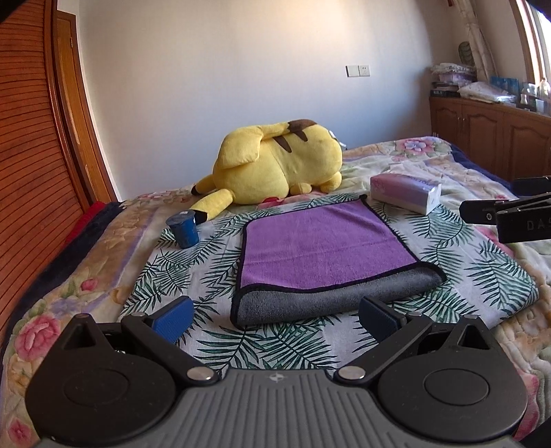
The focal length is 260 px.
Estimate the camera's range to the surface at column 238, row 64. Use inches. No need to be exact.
54 inches, roughly.
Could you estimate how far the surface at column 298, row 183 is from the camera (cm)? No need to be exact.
It's roughly 74 centimeters from the lens.
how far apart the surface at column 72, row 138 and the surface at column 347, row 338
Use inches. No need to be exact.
Roughly 40 inches.
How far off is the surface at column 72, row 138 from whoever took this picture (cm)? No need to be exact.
The surface at column 72, row 138 sits about 65 centimeters away.
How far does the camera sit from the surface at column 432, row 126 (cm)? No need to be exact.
161 centimeters, roughly.
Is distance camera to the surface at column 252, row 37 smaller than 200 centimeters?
yes
